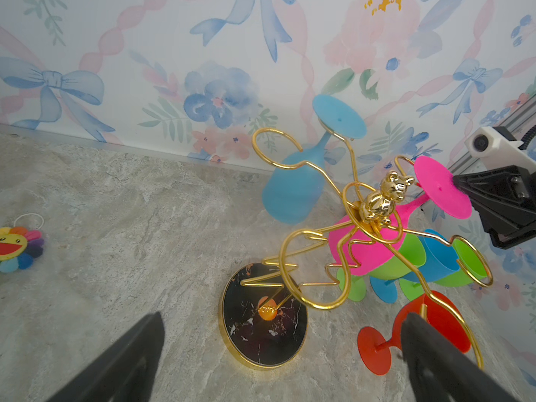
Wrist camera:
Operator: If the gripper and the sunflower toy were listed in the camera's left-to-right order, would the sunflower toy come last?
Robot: no
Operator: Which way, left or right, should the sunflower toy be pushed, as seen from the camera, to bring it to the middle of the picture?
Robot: right
